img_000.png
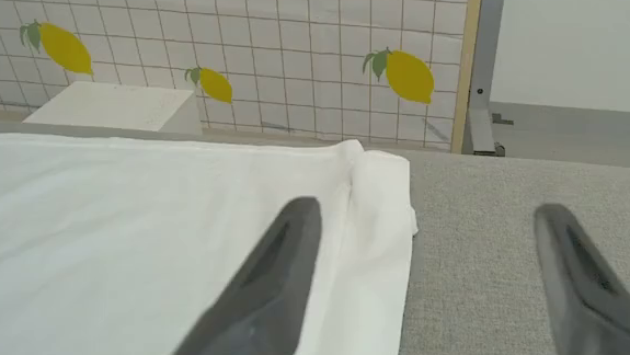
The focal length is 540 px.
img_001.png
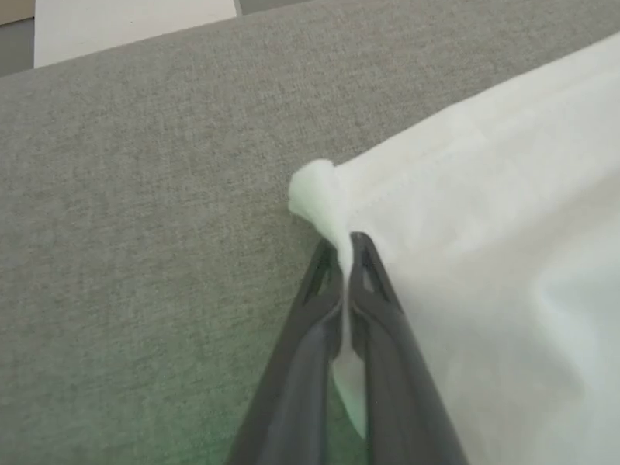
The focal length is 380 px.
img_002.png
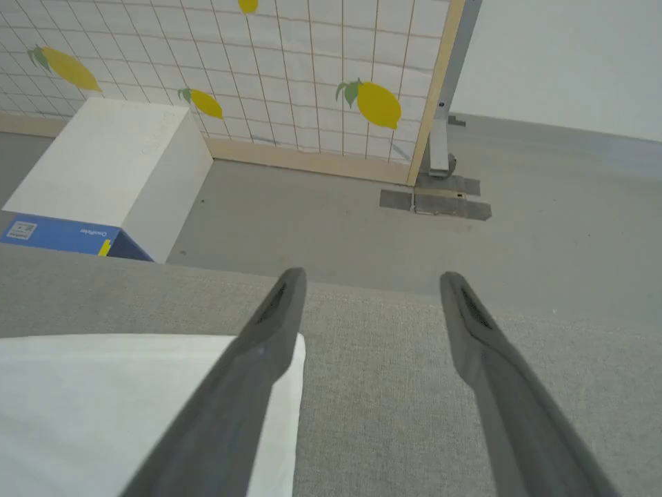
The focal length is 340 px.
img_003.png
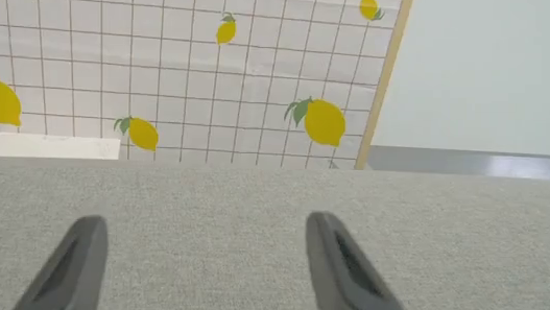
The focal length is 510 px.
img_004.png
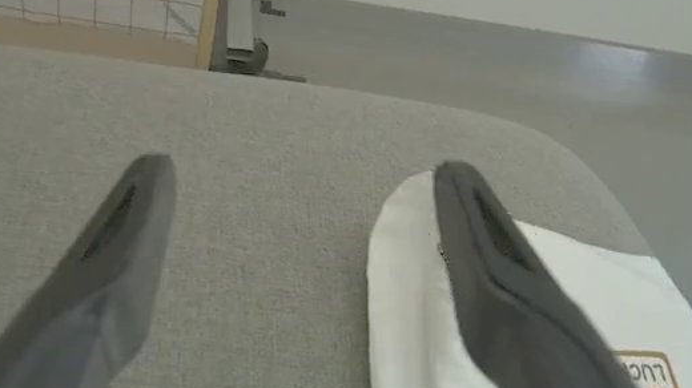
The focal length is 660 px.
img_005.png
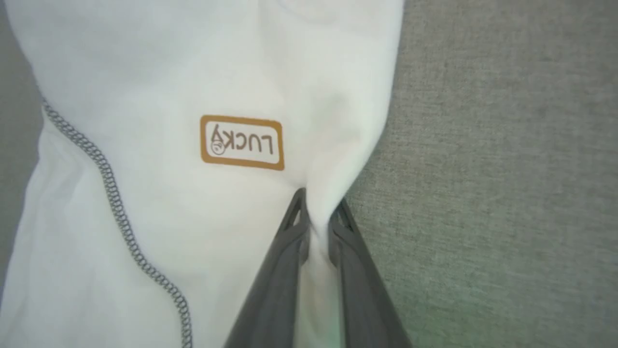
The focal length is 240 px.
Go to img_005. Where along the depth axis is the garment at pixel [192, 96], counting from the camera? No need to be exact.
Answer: About 117 mm.
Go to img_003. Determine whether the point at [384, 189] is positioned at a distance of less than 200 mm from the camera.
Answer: No.
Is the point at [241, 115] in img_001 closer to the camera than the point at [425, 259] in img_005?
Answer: No.
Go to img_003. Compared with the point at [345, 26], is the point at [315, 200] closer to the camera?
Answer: Yes.
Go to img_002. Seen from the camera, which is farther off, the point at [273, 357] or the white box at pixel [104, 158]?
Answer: The white box at pixel [104, 158].
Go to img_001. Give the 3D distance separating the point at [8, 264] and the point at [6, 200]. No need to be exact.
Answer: About 21 mm.
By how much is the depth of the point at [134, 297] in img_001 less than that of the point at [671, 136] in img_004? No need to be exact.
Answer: 1086 mm.
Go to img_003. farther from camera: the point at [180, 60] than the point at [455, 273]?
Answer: Yes.
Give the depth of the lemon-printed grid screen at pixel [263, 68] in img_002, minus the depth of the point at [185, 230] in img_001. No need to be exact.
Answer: 483 mm.
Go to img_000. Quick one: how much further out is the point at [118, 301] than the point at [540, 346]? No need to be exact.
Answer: About 40 mm.
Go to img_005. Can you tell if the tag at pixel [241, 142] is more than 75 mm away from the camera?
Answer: Yes.
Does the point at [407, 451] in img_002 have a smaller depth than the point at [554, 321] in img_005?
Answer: No.
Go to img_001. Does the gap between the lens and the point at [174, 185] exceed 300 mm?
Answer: No.
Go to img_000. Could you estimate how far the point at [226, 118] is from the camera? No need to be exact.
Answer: About 1014 mm.
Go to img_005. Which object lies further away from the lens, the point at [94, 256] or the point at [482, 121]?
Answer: The point at [94, 256].
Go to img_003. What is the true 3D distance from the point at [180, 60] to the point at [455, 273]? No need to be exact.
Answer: About 651 mm.
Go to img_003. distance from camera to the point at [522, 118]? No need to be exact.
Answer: About 1292 mm.
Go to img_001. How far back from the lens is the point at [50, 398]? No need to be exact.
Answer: About 96 mm.
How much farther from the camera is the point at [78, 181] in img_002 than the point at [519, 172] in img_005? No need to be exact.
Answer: 529 mm.
